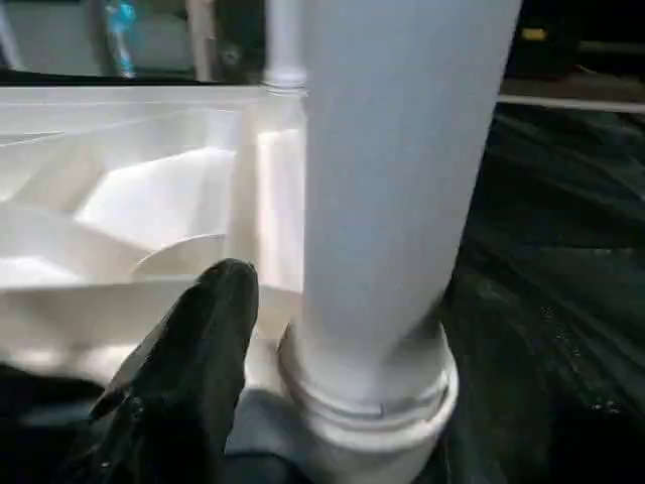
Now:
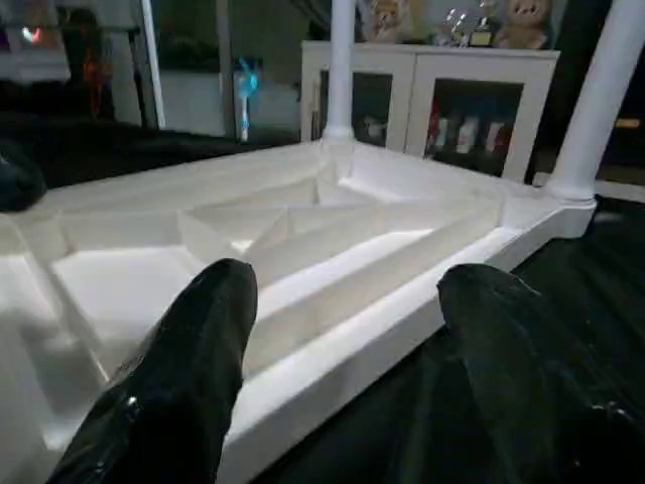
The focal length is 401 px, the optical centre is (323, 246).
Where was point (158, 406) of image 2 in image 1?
on the gripper
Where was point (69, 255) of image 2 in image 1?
out of view
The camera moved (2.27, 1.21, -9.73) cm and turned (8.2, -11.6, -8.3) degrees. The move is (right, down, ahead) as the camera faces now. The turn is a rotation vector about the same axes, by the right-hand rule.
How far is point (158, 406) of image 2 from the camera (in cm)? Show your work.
Same point in image 1: it moves with the camera, so can't triangulate
Estimated depth ≈ 6.1 cm
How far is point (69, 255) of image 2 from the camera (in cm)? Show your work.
Same point in image 1: out of view, so can't triangulate
Estimated depth ≈ 34.3 cm
